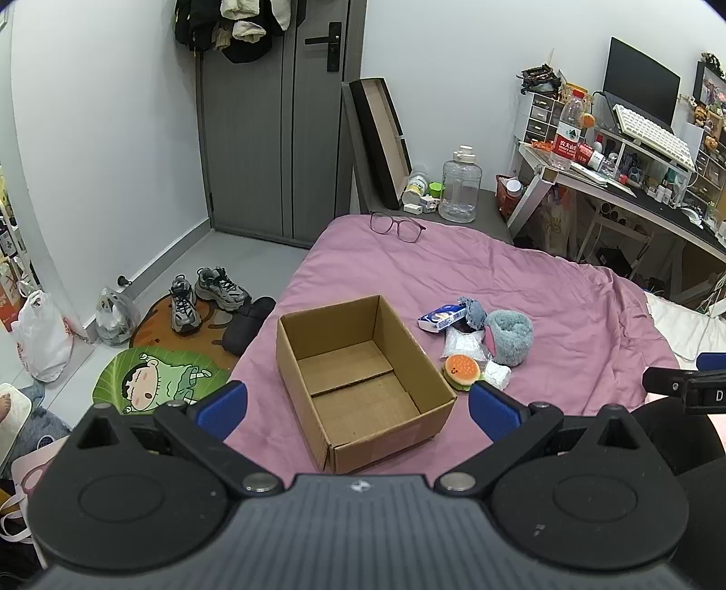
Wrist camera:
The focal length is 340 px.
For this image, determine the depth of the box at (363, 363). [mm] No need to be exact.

505 millimetres.

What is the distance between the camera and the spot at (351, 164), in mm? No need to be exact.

1323 millimetres.

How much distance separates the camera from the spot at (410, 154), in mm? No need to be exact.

1235 millimetres.

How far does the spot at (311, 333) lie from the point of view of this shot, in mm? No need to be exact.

481 millimetres.

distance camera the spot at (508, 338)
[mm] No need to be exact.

489 millimetres.

